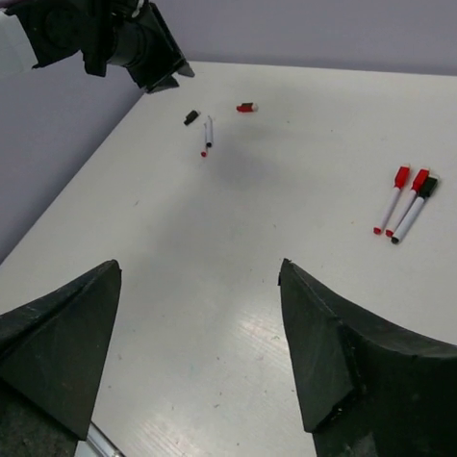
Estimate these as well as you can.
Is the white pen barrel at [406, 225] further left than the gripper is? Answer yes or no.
no

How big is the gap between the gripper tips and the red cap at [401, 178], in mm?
It's 449 mm.

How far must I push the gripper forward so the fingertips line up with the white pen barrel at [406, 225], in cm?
About 22.3 cm, forward only.

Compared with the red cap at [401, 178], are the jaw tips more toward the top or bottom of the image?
The jaw tips are closer to the bottom edge than the red cap at [401, 178].

